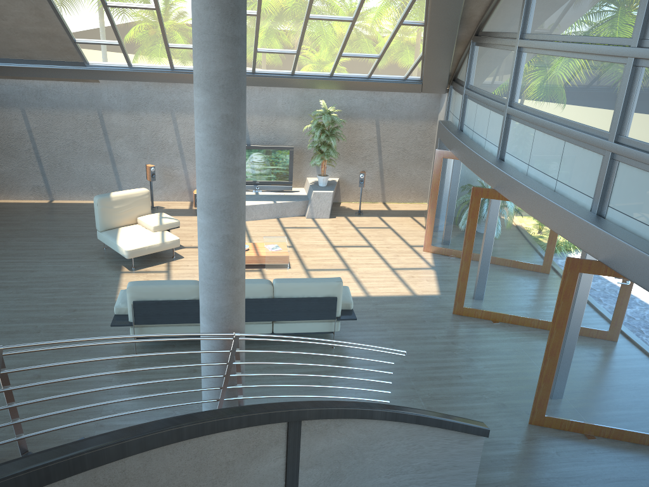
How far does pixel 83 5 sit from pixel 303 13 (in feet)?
10.9

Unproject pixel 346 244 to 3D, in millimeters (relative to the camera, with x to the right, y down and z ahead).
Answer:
(437, 18, 10905)

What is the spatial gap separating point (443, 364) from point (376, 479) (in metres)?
3.17

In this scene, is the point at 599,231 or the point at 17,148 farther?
the point at 17,148

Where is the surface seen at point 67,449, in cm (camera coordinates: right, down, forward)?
(-92, 74, 202)

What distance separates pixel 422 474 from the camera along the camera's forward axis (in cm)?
446

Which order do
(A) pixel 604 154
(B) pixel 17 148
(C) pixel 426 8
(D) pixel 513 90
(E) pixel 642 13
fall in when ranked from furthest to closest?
1. (B) pixel 17 148
2. (C) pixel 426 8
3. (D) pixel 513 90
4. (A) pixel 604 154
5. (E) pixel 642 13

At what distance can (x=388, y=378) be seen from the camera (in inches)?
267

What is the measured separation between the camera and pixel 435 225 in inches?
415

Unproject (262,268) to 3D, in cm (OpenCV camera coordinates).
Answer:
(-105, 43, 959)

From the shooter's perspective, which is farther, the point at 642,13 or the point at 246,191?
the point at 246,191

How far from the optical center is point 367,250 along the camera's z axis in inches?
421

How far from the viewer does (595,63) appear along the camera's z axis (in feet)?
19.3

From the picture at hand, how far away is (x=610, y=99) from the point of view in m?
5.64

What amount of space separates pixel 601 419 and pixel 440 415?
2.67m

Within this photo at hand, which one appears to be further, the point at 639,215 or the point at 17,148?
the point at 17,148

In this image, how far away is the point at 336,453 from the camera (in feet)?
12.4

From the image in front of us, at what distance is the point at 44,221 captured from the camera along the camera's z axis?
1115 cm

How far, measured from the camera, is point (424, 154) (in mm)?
13338

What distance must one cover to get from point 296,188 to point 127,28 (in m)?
5.23

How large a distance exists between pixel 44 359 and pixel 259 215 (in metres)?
5.87

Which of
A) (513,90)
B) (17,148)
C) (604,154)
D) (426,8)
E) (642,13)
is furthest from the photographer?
(17,148)

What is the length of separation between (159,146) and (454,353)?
26.6ft
